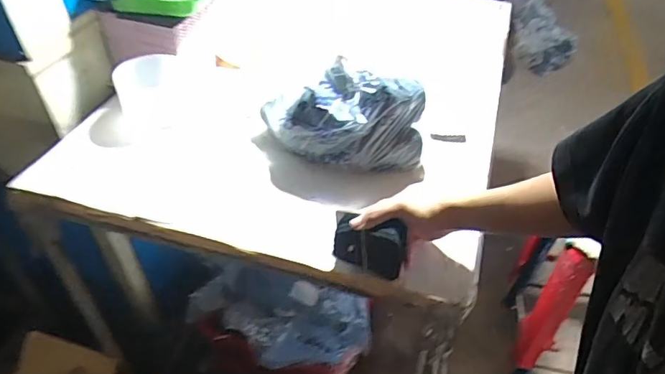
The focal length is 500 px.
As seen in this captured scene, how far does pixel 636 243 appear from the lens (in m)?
0.35

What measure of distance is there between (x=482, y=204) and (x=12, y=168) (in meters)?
1.09

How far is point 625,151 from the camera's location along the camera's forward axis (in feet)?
1.18

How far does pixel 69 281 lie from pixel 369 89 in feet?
2.39

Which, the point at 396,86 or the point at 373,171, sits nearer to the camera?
the point at 396,86

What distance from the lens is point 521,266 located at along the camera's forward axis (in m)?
1.60

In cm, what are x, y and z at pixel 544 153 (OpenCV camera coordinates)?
(114.0, -17.8, 268.0)

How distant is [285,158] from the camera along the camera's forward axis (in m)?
0.85

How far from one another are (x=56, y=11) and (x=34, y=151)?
1.147ft

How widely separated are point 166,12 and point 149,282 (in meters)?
0.73

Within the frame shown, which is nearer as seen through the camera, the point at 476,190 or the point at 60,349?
the point at 60,349

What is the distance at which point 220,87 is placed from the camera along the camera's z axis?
1.23 meters

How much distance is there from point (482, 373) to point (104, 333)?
1.05m

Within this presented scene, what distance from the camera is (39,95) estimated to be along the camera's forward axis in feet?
3.01

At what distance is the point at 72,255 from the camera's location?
117.6 cm

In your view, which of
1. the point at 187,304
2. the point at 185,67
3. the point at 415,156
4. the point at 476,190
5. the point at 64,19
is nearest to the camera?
the point at 415,156

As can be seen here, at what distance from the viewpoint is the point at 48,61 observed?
0.90 metres

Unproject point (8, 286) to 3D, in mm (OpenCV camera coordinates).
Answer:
(-927, 283, 1418)

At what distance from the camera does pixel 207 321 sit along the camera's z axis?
142.5cm

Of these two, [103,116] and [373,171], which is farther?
[103,116]

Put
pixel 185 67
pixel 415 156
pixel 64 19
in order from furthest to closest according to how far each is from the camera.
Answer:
pixel 185 67 → pixel 64 19 → pixel 415 156

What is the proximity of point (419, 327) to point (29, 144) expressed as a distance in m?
0.91

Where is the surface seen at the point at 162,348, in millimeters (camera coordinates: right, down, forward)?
(-479, 456, 1402)
